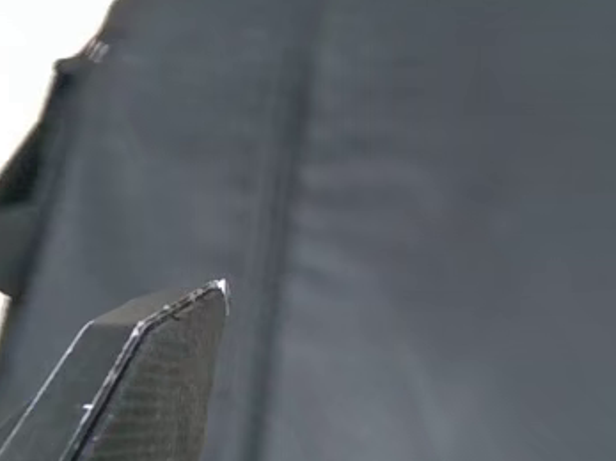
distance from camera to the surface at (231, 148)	28.2 cm
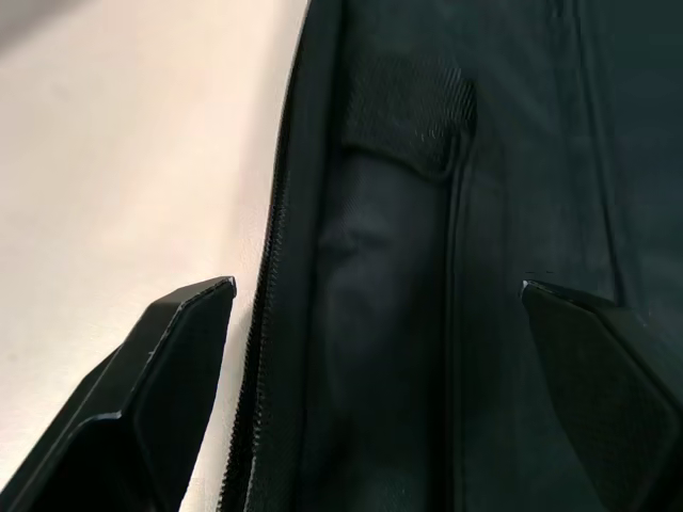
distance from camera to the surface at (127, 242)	12.7 cm
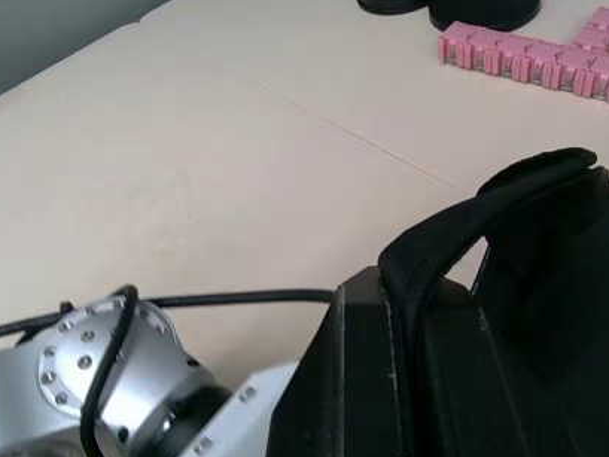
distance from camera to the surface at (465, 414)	5.9 cm
